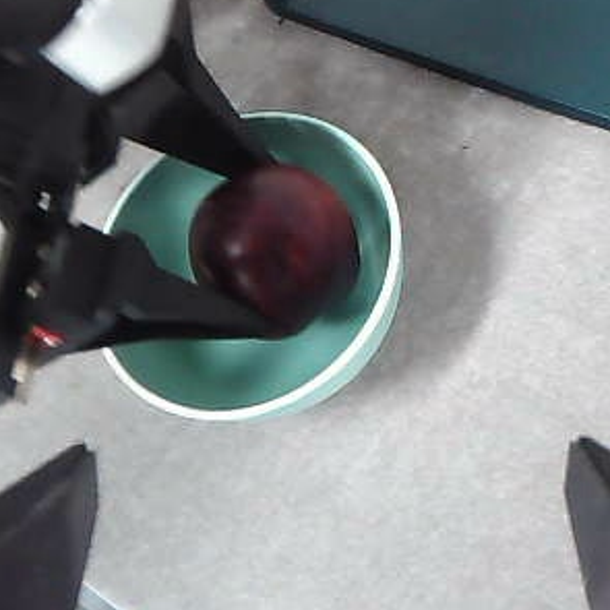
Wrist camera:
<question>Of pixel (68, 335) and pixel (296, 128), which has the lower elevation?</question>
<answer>Pixel (296, 128).</answer>
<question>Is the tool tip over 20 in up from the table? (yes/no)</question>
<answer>No.</answer>
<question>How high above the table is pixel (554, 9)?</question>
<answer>0.0 in.</answer>
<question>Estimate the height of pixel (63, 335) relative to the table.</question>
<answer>5.3 in.</answer>
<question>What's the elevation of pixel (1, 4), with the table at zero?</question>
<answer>7.9 in.</answer>
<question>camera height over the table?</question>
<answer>13.3 in.</answer>
